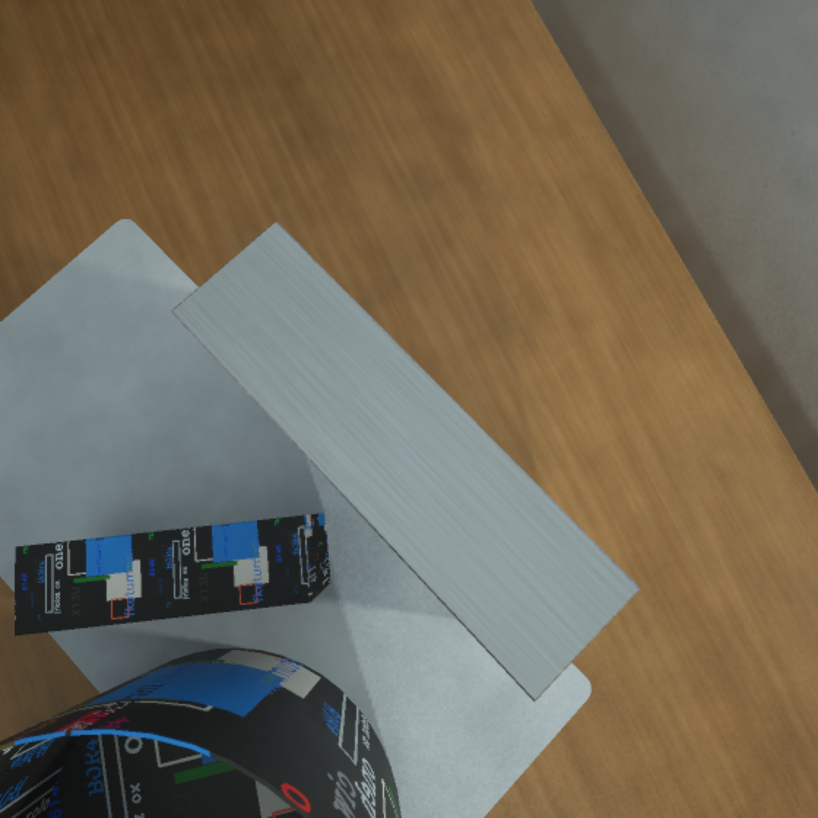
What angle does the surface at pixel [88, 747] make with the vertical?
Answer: About 90 deg.
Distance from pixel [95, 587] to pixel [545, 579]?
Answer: About 9 in.
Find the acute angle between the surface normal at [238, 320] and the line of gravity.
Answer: About 0 deg.
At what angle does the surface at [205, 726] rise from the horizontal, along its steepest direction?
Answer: About 87 deg.
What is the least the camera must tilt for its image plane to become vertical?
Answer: About 80 deg.
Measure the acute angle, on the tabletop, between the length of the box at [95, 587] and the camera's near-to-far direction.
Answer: About 84 deg.
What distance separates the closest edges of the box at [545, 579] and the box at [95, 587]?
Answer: About 1 in.
